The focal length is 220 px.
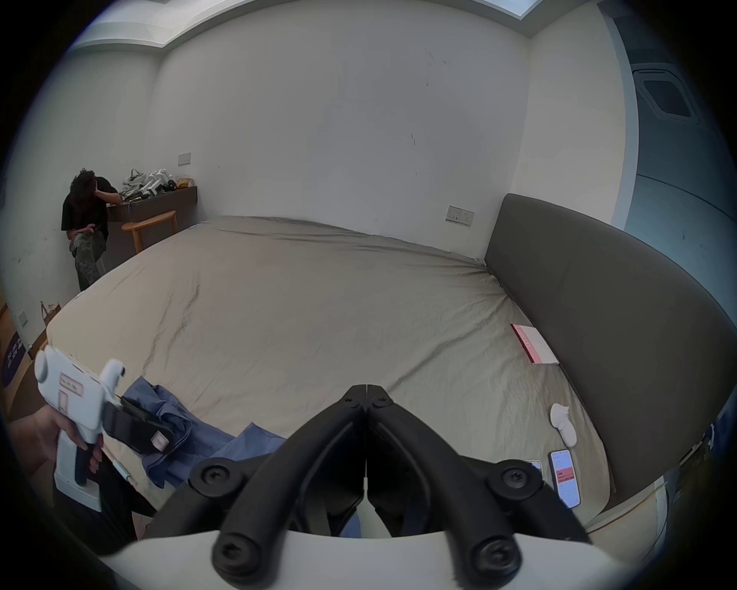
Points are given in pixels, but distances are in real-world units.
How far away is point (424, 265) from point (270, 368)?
858mm

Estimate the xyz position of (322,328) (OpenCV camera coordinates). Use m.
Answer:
(-0.122, 0.087, 0.565)

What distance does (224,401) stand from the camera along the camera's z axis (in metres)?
0.330

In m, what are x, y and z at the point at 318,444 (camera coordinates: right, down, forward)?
(-0.017, 0.050, 0.061)

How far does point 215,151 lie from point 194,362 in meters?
1.601

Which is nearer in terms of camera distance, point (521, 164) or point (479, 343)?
point (479, 343)

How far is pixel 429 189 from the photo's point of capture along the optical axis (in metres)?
1.184

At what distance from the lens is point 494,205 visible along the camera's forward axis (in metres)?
1.164

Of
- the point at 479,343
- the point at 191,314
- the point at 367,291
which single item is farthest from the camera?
the point at 367,291

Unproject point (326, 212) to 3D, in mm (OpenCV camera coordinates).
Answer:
(-268, -532, 1321)

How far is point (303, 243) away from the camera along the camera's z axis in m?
1.057

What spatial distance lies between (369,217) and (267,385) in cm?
116.0

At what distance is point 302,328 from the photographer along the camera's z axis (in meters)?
0.549

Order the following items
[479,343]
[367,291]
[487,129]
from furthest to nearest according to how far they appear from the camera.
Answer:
[487,129], [367,291], [479,343]

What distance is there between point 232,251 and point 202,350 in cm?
61.7

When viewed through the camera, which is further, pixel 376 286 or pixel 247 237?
pixel 247 237

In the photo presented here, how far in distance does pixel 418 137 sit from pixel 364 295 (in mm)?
1010

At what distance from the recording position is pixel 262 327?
52.3cm

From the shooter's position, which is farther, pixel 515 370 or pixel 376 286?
pixel 376 286

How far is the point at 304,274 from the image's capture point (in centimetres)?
79.5

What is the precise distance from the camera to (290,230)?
3.911ft

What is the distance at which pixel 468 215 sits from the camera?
1228 millimetres

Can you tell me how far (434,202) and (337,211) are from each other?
1.989ft
